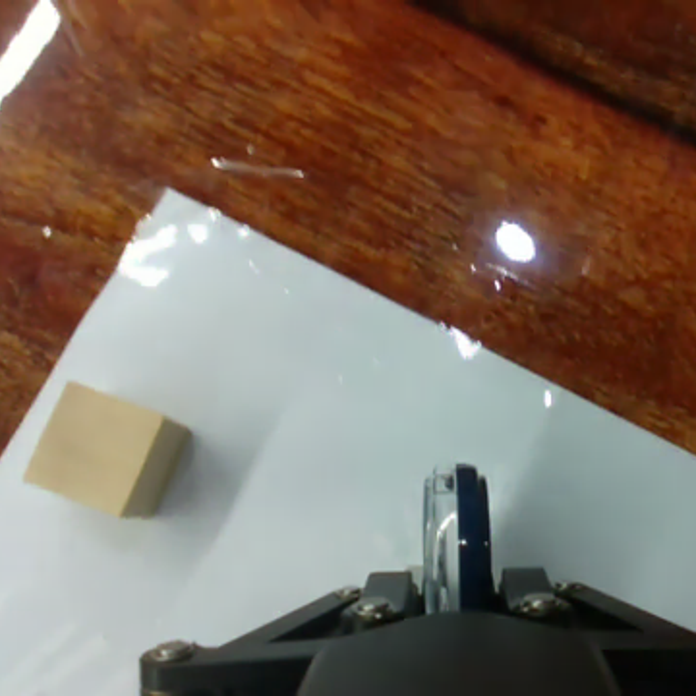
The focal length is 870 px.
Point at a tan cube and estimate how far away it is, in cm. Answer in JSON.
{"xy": [111, 443], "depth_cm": 24.6}
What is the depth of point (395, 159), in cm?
30.2
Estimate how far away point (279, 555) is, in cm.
27.2
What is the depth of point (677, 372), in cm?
29.2
